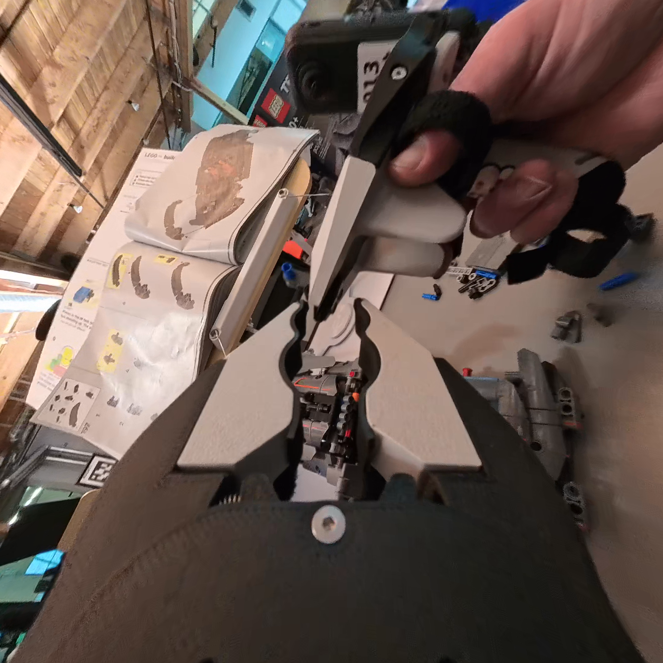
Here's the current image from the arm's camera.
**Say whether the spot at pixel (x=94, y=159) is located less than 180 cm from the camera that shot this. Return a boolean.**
False

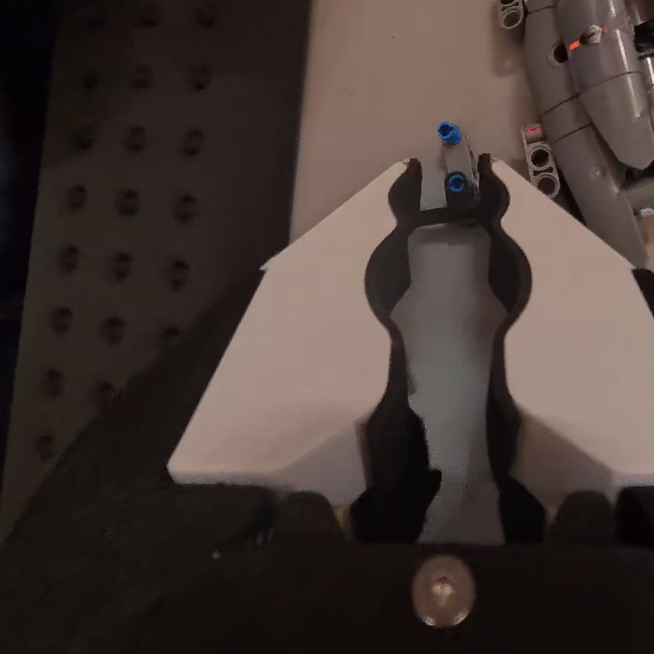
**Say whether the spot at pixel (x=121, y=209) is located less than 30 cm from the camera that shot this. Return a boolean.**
True

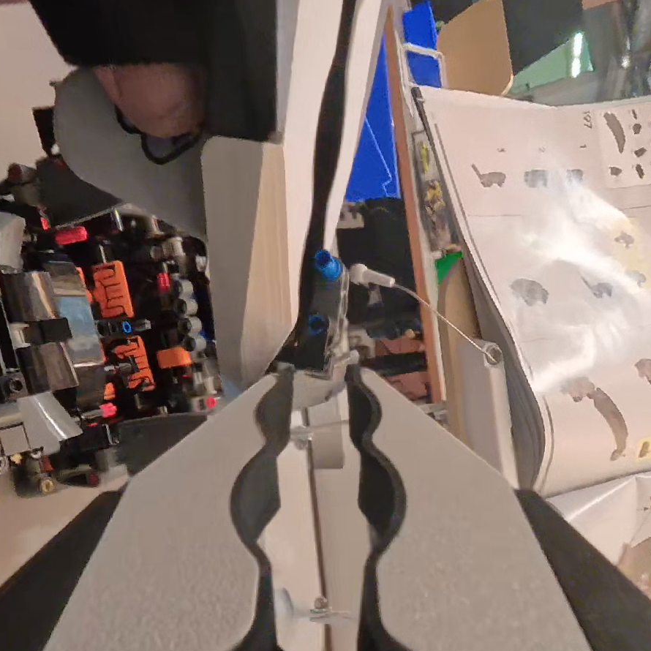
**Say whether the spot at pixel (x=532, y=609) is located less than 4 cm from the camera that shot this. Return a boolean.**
False

